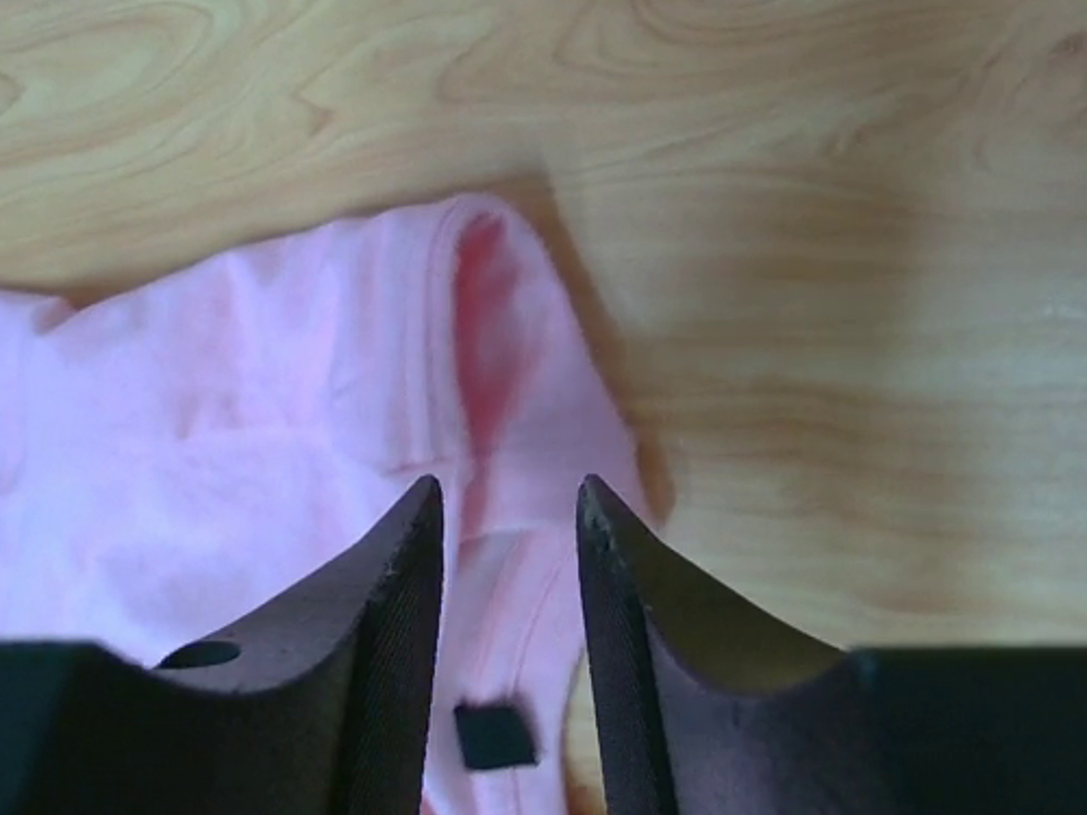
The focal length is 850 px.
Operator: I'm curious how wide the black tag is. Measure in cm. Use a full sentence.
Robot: The width of the black tag is 1.6 centimeters.
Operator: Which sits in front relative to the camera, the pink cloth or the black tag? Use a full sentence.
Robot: In this photo, of the pink cloth and the black tag, the one closer to the camera is the black tag.
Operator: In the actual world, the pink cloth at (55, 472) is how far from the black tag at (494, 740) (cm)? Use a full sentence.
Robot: The distance separating the pink cloth at (55, 472) and the black tag at (494, 740) is roughly 13.6 centimeters.
